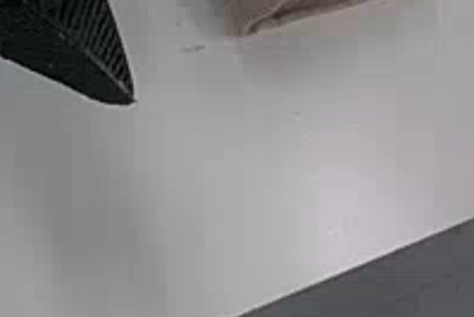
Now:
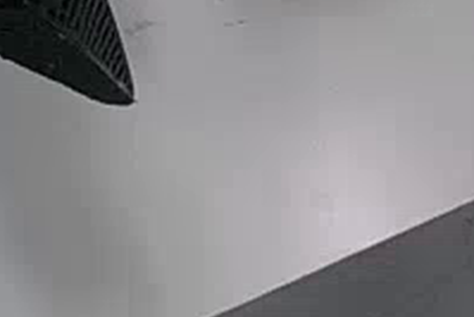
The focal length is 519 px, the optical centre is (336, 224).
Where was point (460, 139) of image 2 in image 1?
[432, 170]
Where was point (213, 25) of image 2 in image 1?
[175, 52]
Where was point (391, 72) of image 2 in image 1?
[363, 102]
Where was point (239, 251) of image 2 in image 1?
[191, 282]
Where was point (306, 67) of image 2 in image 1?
[272, 96]
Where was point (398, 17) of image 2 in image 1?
[374, 46]
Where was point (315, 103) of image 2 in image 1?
[280, 133]
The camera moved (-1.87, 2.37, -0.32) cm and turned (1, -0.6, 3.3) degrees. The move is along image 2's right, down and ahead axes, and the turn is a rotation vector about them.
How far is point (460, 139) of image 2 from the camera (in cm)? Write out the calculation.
Same point in image 1: (432, 170)
Lens distortion: small
Corrected for the turn = (432, 170) rotated by (-1, 0.6, -3.3) degrees = (434, 173)
Disparity in y = 173 - 139 = 34 px
Pixels from centre = 173 - 224 = -51 px
Depth = (focal length · move down - pixels from centre · move ahead) / disparity = (519 · 2.37 - (-51) · (-0.32)) / 34 = (1230.03 - 16.32) / 34 = 1213.71 / 34 = 35.7 cm
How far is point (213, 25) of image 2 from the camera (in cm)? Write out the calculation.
Same point in image 1: (175, 52)
Lens distortion: small
Corrected for the turn = (175, 52) rotated by (-1, 0.6, -3.3) degrees = (173, 72)
Disparity in y = 72 - 25 = 47 px
Pixels from centre = 72 - 224 = -152 px
Depth = (focal length · move down - pixels from centre · move ahead) / disparity = (519 · 2.37 - (-152) · (-0.32)) / 47 = (1230.03 - 48.64) / 47 = 1181.39 / 47 = 25.1 cm
